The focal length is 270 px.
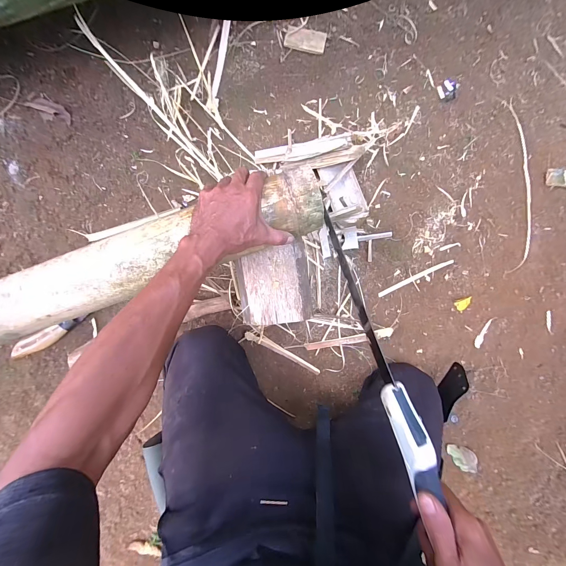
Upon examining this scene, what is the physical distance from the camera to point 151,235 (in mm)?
375

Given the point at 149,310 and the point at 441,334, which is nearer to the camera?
the point at 149,310

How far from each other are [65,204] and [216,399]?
51.6 centimetres

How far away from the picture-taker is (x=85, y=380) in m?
0.217

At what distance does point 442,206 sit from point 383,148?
0.183 m

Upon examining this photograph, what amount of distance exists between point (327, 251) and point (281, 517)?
1.518 feet

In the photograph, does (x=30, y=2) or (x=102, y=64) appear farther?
(x=102, y=64)

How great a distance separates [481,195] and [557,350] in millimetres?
398

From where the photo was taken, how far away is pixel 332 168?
0.577 m

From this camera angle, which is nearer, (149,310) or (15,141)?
(149,310)

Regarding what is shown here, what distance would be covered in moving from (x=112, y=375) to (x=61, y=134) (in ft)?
1.970

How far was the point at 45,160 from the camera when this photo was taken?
568 millimetres

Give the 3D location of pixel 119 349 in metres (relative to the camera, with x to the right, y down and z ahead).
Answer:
(-0.140, 0.057, 0.236)

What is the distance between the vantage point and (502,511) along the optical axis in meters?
0.649

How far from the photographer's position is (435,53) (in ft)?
1.906

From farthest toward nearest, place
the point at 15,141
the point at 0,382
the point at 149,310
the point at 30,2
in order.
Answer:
the point at 0,382 > the point at 15,141 > the point at 30,2 > the point at 149,310

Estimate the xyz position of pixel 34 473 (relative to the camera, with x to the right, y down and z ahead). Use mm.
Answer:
(-161, 123, 178)

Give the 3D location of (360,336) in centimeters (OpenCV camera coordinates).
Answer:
(17.0, 11.7, 60.2)

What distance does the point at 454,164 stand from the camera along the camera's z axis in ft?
1.958

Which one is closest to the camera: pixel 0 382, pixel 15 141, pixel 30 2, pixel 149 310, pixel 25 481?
pixel 25 481

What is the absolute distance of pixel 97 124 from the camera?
22.40 inches

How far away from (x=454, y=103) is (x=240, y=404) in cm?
74.2

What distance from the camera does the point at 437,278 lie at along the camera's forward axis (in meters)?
0.621
